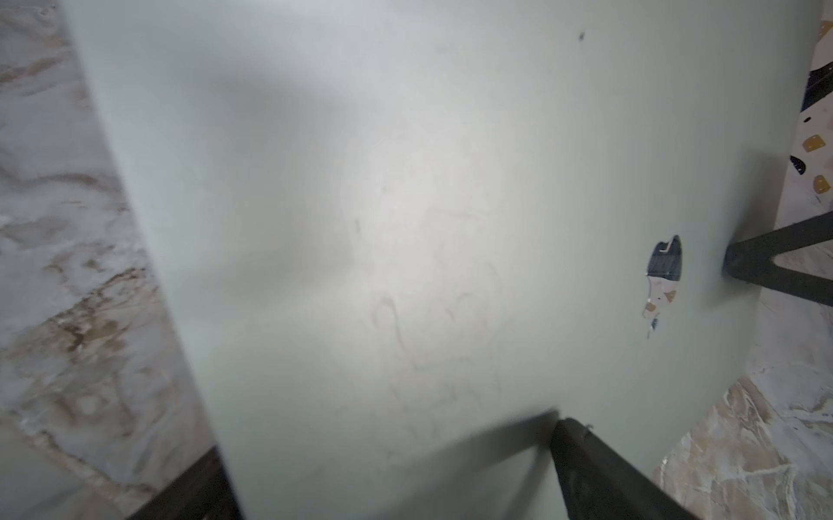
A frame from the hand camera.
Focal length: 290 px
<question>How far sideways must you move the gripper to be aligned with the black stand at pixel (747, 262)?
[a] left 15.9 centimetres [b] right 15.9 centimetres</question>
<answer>b</answer>
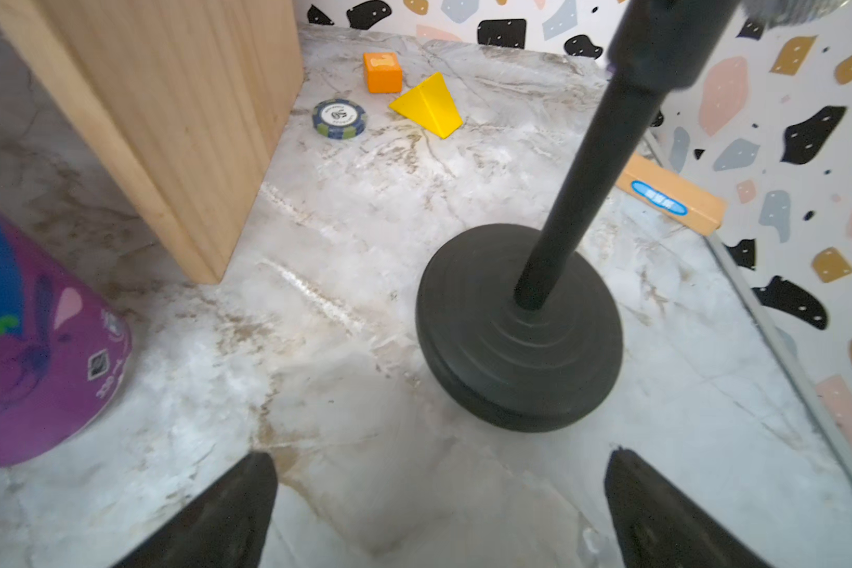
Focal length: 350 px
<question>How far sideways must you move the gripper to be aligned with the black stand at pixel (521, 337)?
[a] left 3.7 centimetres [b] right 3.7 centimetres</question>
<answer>b</answer>
